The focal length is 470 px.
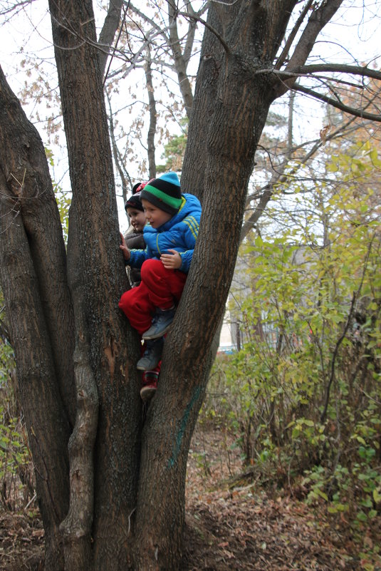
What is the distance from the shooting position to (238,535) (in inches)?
141

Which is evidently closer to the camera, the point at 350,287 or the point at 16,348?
the point at 16,348

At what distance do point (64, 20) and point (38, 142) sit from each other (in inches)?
31.5

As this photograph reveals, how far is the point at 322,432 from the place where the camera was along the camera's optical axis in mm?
4430

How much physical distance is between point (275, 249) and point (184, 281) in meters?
1.84

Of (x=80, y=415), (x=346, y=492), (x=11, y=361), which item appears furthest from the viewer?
(x=11, y=361)

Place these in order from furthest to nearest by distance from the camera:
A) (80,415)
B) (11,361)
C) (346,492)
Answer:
(11,361)
(346,492)
(80,415)

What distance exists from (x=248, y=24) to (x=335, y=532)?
3.88 meters

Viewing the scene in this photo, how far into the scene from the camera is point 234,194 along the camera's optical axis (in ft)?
8.59

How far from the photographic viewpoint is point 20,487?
14.1 feet

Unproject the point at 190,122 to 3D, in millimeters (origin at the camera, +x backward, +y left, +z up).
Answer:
(-3803, 0, 1314)

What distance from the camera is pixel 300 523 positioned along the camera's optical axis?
13.5 feet

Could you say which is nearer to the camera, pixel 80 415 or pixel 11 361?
pixel 80 415

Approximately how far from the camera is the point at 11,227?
3064 mm

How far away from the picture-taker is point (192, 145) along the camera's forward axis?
3.74m

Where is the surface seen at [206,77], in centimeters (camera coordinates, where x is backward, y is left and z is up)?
(-371, -13, 164)

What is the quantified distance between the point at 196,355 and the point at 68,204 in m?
3.45

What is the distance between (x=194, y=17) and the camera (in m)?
2.48

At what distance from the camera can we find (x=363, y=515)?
392 centimetres

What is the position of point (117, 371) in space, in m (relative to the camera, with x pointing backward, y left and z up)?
(-2.92, 0.45, -0.54)

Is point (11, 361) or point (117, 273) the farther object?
point (11, 361)

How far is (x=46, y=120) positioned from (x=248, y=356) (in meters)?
3.93

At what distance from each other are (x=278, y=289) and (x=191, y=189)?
1593 mm
